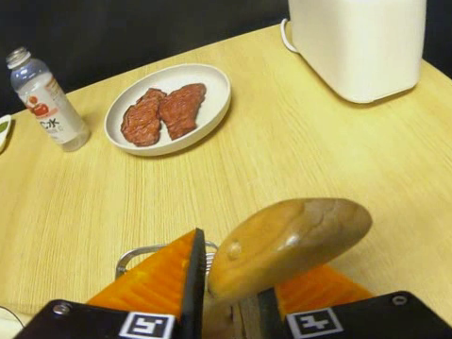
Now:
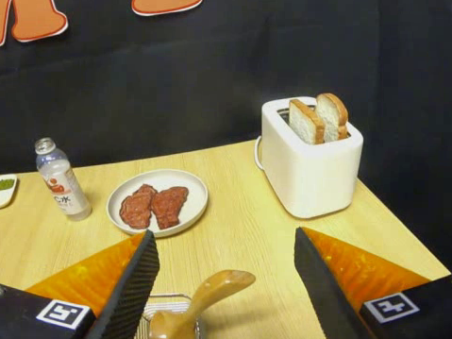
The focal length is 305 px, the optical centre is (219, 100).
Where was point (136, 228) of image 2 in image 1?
[142, 144]
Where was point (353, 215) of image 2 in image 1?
[424, 97]
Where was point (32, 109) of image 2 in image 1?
[14, 33]
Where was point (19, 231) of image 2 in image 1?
[12, 180]
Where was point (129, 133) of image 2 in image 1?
[129, 40]
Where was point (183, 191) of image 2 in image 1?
[199, 88]
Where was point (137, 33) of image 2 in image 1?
out of view
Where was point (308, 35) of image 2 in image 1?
out of view
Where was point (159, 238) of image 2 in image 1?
[174, 153]
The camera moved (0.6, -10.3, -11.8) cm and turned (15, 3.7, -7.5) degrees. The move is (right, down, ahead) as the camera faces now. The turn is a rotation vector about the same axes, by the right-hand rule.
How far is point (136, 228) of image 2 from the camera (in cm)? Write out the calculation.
Match in image 1: (142, 144)
Lens distortion: too large to triangulate
Estimated depth ≈ 47.3 cm
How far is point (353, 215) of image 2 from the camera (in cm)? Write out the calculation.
Match in image 1: (424, 97)
Lens distortion: too large to triangulate
Estimated depth ≈ 44.1 cm
